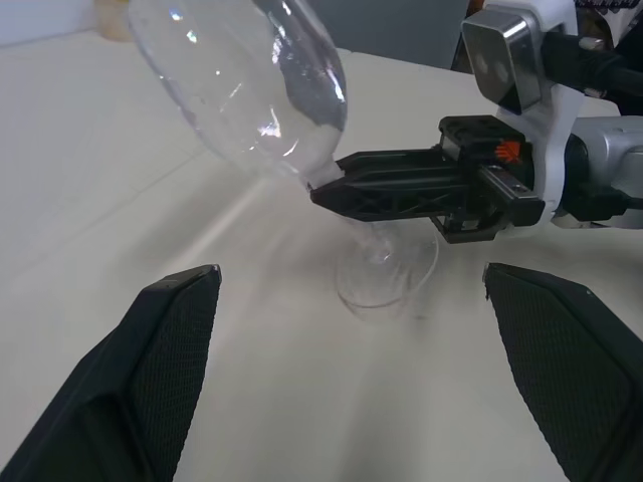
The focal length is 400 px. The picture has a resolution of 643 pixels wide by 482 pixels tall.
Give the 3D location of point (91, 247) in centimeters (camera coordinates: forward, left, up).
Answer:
(25.5, 14.9, -0.3)

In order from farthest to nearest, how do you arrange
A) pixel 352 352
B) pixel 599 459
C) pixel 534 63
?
pixel 352 352, pixel 534 63, pixel 599 459

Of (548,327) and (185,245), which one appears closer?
(548,327)

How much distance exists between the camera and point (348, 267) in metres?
0.258

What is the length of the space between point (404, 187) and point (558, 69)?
7.1cm

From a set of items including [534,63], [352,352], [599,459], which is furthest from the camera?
[352,352]

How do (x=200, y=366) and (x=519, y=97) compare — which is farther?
(x=519, y=97)

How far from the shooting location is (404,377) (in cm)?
20.3

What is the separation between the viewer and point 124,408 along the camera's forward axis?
0.057 m

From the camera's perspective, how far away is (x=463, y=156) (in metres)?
0.181

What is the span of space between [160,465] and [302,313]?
16.5 cm

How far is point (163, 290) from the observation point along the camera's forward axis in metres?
0.077

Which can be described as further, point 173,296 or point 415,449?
point 415,449

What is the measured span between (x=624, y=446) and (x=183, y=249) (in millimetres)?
247

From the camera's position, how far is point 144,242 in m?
0.264

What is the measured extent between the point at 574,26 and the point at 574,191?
7.6 cm

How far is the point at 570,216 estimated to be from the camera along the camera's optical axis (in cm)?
19.6

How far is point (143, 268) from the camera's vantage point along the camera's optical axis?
24.7cm

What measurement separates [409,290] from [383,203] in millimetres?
87

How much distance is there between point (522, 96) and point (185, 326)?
0.521 feet

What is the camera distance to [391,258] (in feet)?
0.861

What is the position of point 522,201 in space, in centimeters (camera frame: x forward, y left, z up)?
(15.6, -8.0, 1.7)

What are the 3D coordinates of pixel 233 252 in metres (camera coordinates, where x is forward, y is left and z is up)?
(0.264, 0.058, -0.007)
